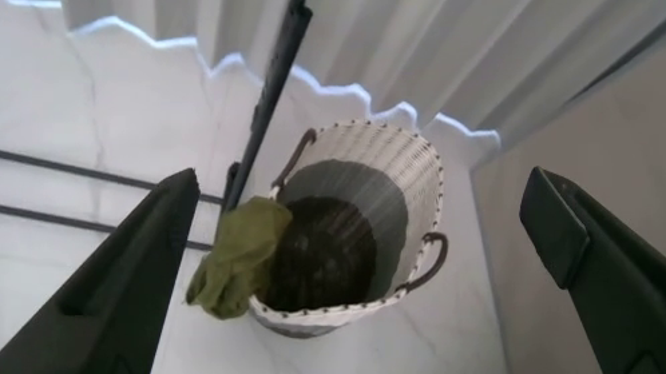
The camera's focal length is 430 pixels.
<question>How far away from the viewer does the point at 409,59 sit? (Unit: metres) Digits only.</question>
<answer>1.37</answer>
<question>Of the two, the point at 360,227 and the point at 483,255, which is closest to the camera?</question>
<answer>point at 360,227</answer>
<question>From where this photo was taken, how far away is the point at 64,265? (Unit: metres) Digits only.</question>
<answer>1.00</answer>
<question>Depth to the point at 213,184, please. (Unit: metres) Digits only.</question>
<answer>1.23</answer>
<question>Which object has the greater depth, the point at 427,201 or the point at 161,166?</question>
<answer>point at 161,166</answer>
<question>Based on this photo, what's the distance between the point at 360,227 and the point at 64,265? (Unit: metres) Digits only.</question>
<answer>0.73</answer>
